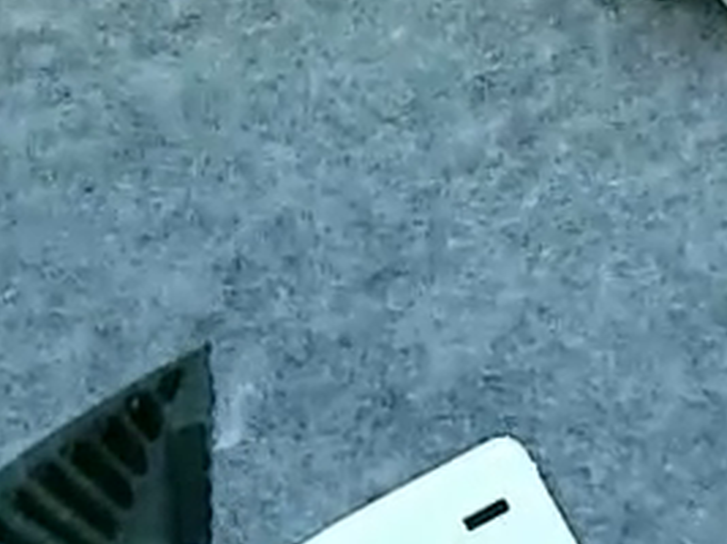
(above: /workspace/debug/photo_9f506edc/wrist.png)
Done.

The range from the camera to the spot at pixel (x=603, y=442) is 19 cm.
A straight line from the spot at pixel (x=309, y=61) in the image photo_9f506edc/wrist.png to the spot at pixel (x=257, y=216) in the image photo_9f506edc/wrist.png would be 3 cm long.
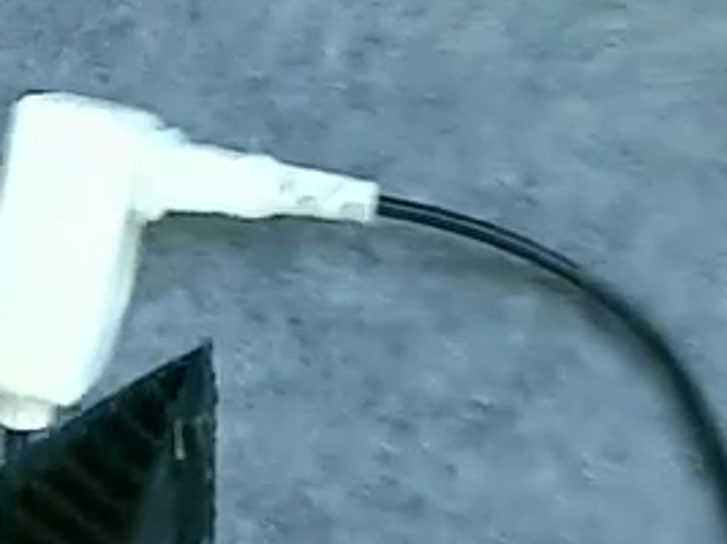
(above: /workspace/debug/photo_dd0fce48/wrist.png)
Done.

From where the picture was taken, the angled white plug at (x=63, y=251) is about 19 cm away.
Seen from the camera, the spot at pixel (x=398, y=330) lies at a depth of 21 cm.
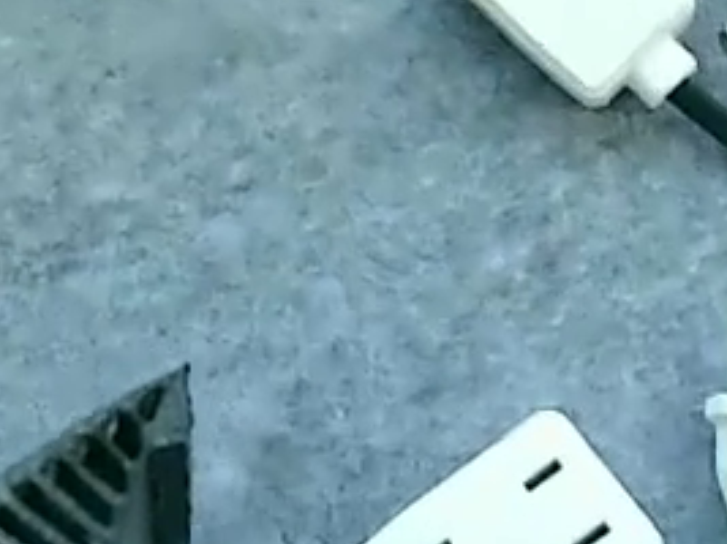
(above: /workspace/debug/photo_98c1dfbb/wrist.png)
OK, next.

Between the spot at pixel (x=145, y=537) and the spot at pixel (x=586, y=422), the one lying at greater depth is the spot at pixel (x=586, y=422).
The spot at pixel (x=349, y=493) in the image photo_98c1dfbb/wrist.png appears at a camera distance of 21 cm.
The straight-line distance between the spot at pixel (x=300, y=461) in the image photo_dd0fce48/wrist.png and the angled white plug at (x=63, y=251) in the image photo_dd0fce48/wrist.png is 6 cm.
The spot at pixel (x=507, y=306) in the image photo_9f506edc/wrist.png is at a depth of 20 cm.
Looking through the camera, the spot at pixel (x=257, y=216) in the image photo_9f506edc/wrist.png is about 20 cm away.
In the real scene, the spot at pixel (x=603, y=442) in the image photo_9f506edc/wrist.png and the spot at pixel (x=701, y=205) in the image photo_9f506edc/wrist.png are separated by 4 cm, point to point.
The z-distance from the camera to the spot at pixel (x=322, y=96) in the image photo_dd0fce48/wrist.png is 21 cm.
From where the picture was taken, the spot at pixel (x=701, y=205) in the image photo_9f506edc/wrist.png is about 20 cm away.
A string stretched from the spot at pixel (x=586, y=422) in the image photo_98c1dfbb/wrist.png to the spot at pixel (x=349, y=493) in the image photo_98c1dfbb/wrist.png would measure 4 cm.
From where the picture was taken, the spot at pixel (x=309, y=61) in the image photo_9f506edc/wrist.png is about 21 cm away.
